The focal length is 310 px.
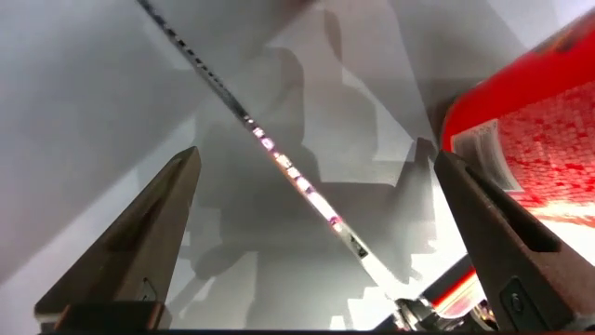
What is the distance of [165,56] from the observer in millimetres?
158

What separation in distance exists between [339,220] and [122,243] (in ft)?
0.305

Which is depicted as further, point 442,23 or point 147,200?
point 442,23

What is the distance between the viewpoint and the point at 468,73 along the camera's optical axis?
14.4 cm

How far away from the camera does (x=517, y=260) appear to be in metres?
0.080

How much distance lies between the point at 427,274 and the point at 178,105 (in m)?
0.147

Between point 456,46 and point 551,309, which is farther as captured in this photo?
point 456,46

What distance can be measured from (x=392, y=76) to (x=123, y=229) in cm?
12.9

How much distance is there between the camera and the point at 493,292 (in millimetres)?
92

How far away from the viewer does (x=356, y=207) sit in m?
0.145

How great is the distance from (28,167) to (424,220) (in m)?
0.204

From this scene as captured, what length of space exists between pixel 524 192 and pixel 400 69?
0.076m

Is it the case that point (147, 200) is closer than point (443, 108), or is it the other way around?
point (147, 200)

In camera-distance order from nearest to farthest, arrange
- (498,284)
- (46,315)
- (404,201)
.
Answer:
1. (46,315)
2. (498,284)
3. (404,201)

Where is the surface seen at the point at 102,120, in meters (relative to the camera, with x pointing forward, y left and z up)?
(0.159, 0.102, 0.028)

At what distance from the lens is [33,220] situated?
0.519 feet

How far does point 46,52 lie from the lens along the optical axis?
0.163m

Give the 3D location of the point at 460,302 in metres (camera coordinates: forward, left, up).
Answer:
(0.140, -0.076, -0.059)

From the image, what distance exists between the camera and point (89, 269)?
2.84 inches

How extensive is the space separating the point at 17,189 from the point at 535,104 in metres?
0.231

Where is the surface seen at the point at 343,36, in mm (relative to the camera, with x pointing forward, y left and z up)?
(151, -23, 68)

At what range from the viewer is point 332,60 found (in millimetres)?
150

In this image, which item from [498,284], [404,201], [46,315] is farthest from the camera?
[404,201]
